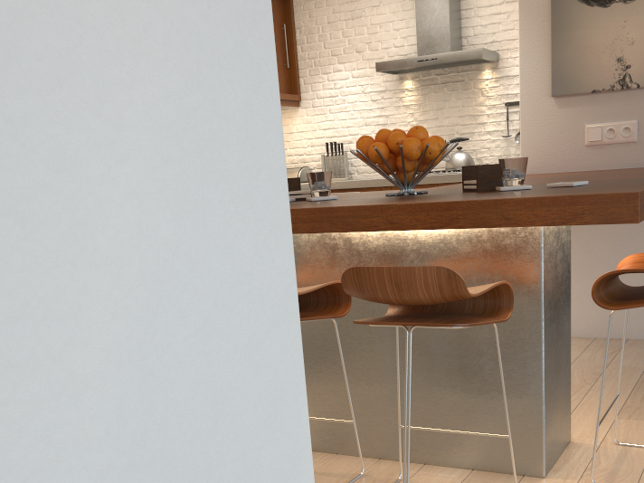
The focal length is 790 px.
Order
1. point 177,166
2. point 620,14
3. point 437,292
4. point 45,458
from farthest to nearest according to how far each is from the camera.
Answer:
1. point 620,14
2. point 437,292
3. point 177,166
4. point 45,458

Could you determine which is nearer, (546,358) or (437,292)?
(437,292)

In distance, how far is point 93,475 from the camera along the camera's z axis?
1.98 ft

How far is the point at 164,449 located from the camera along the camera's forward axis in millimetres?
673

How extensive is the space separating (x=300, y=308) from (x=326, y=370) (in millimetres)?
338

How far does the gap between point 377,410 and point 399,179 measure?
0.80 meters

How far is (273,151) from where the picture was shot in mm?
841

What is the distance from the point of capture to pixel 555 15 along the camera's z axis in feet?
14.2

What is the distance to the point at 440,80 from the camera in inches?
297

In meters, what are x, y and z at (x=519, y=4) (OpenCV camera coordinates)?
(1.05, -1.24, 4.43)

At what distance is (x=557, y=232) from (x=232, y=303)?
77.2 inches

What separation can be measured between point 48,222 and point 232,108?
0.83 feet

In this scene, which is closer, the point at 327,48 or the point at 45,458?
the point at 45,458

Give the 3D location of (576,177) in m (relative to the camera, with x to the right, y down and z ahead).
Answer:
(1.04, -0.26, 3.27)

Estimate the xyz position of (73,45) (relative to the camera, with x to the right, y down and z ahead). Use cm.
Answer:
(-18, -14, 62)

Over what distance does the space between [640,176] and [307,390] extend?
4.64 feet

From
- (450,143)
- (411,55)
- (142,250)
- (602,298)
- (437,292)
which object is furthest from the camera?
(411,55)

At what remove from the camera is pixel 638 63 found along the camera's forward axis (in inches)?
163

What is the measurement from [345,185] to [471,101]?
4.49ft

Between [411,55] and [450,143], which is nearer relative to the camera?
[450,143]

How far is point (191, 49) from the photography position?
0.73 meters

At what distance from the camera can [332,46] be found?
26.5ft

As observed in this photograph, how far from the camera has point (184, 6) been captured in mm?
729
